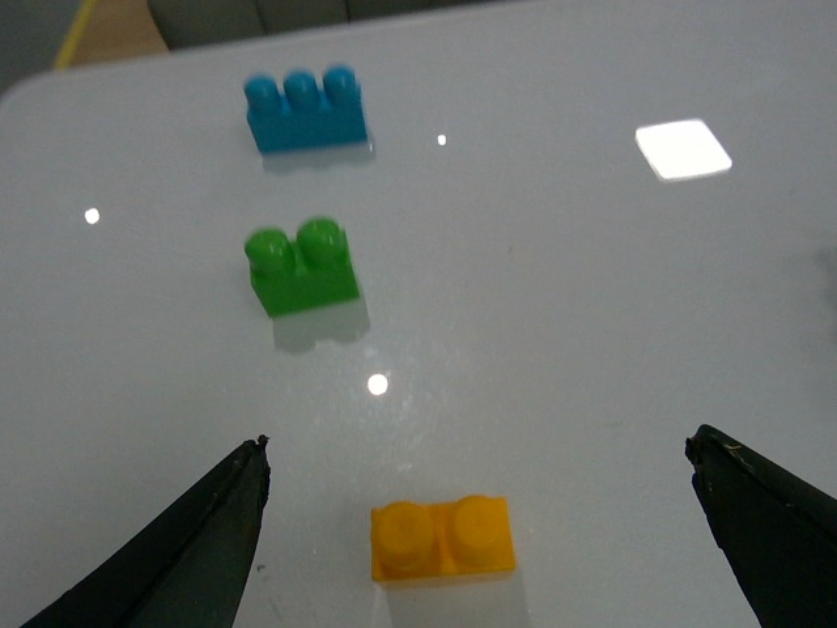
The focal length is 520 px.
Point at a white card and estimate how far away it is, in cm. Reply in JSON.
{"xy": [682, 149], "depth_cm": 42.4}
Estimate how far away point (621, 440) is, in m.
0.29
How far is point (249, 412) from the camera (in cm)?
31.6
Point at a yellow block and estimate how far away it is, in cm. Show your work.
Location: (444, 537)
Opposite edges: (372, 544), (511, 533)
Size in pixels = √((511 − 372)² + (544 − 533)²) = 139 px
Physical size ≈ 5.8 cm
Distance from the camera = focal length × physical size ÷ size in pixels = 520 × 5.8 ÷ 139 = 21.7 cm
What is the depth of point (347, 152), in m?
0.45
